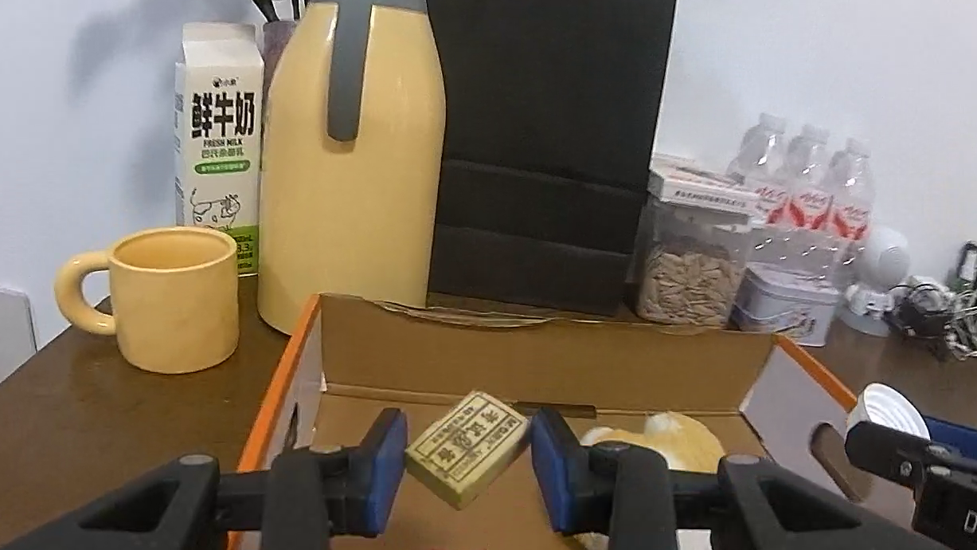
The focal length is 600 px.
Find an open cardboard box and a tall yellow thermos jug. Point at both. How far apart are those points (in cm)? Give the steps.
Open cardboard box: pixel (547, 357), depth ≈ 38.0 cm
Tall yellow thermos jug: pixel (356, 158), depth ≈ 39.1 cm
Gap across the image ≈ 18.2 cm
Depth gap = 39.1 − 38.0 = 1.1 cm
Total distance = √(gap across the image² + depth gap²) = √(18.2² + 1.1²) = 18.2 cm
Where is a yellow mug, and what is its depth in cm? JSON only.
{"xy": [173, 301], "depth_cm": 35.1}
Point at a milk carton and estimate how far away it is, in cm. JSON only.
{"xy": [218, 142], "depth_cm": 47.8}
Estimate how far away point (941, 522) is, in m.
0.117
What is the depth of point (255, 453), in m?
0.206
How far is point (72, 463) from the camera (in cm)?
26.5
